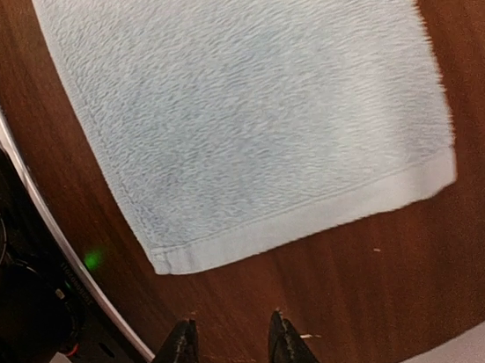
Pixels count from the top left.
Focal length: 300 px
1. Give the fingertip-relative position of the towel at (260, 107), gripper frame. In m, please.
right 0.012, up 0.063, forward 0.062
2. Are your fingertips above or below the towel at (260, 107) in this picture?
below
